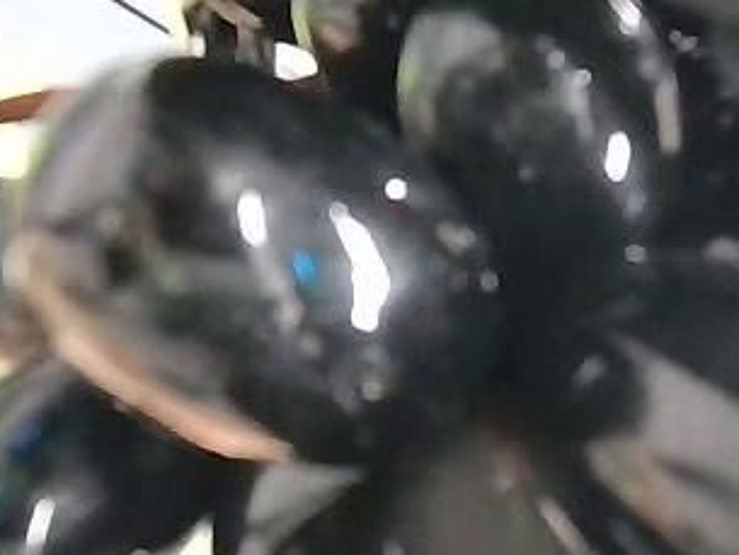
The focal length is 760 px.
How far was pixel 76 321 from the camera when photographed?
6.4 cm

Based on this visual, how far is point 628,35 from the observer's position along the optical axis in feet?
0.204

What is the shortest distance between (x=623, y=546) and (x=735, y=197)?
31 millimetres

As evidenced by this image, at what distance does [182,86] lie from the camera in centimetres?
6.3

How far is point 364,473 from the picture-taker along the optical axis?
0.070m

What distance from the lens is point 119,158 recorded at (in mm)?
62

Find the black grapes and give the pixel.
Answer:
(379,345)

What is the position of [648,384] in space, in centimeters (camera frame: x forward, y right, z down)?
(6.0, 2.3, 0.9)

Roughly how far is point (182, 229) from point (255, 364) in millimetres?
12

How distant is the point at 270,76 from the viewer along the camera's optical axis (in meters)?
0.067

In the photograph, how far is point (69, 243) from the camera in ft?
0.208

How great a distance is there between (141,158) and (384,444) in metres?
0.031

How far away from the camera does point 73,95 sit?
0.070 meters

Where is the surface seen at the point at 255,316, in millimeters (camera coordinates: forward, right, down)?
(59, -9, 3)
